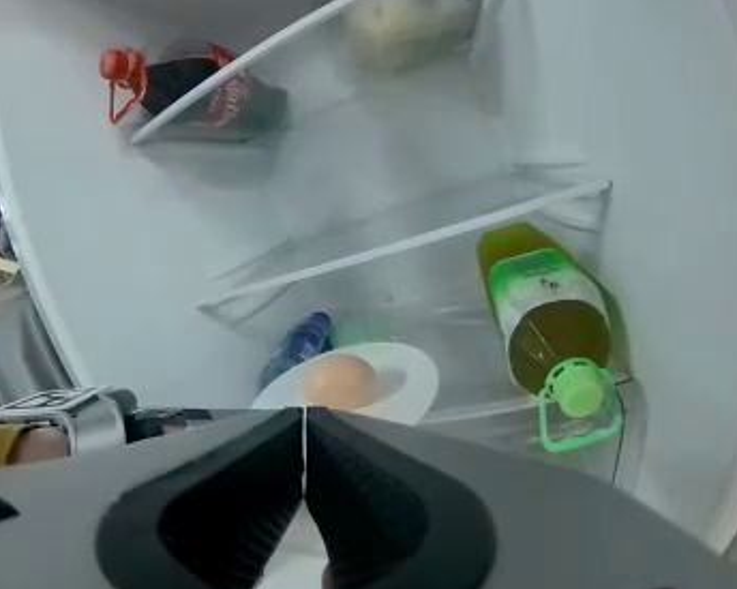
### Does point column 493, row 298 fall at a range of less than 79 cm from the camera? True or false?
True

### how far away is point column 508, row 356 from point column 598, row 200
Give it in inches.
About 6.0 in apart.

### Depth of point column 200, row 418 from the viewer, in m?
Approximately 0.182 m.

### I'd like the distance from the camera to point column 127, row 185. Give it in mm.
I'd say 261 mm.

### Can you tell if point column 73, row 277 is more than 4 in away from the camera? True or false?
True

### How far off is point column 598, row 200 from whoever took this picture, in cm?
The depth is 24.7 cm.

